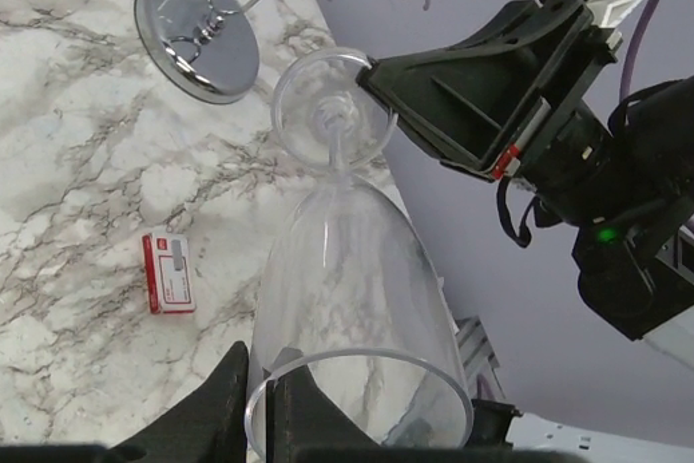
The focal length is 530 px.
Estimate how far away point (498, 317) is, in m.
0.805
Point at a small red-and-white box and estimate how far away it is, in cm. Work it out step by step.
Pixel: (166, 250)
Endpoints: (164, 233), (173, 311)
Apparent span = √((173 − 164)² + (311 − 233)²) = 79 px
Physical span ≈ 6.9 cm
Depth = focal length × physical span ÷ apparent span = 530 × 6.9 ÷ 79 = 46.3 cm
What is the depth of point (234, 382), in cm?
10.9
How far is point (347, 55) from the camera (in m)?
0.269
